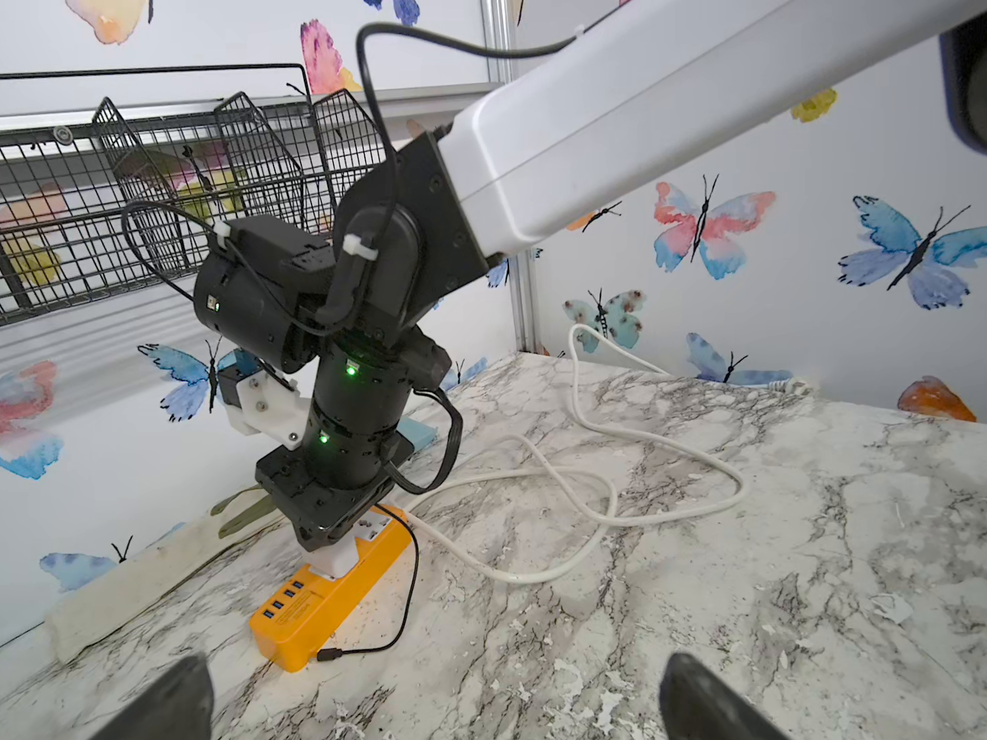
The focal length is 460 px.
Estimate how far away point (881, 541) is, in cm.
36.5
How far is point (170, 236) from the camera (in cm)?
46.0
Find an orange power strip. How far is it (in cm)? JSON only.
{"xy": [296, 621], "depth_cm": 35.0}
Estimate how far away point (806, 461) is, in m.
0.463
